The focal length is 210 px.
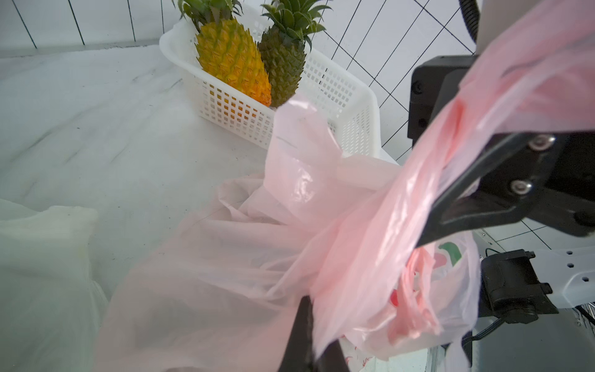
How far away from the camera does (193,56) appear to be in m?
0.299

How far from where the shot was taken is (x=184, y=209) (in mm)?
270

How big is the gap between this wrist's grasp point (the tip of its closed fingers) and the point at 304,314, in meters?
0.016

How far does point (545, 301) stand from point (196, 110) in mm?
574

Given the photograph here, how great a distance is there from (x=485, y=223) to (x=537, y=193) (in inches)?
1.00

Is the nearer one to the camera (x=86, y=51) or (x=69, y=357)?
(x=69, y=357)

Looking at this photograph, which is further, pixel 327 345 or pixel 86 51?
pixel 86 51

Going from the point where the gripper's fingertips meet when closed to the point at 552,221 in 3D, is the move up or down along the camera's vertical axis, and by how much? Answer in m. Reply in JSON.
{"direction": "up", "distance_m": 0.035}

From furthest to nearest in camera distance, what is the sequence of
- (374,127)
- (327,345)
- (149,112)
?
1. (374,127)
2. (149,112)
3. (327,345)

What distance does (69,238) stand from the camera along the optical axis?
0.207 metres

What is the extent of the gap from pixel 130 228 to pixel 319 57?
1.428 feet

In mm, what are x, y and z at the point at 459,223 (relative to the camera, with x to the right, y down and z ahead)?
(59, 14, 80)

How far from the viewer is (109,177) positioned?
250mm

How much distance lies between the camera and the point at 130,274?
0.703ft

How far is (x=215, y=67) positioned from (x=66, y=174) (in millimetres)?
212

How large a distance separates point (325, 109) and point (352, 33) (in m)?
0.209

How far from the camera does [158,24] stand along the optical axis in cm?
41.0

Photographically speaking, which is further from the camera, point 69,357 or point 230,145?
point 230,145

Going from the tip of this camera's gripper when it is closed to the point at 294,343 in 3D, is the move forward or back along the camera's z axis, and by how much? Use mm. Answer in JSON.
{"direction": "back", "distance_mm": 27}

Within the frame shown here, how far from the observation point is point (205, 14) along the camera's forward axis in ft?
0.917

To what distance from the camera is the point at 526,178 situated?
84 millimetres

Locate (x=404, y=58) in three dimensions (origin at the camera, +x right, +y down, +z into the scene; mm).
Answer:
(240, -290, 507)

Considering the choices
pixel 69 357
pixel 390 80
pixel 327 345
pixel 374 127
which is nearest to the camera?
pixel 327 345

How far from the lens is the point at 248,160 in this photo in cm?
35.3

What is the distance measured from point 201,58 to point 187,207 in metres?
0.201

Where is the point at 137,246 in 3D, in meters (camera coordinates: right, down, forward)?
(-0.185, 0.063, 0.229)

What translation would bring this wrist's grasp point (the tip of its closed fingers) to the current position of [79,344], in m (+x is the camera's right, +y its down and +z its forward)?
(-0.195, 0.076, 0.083)
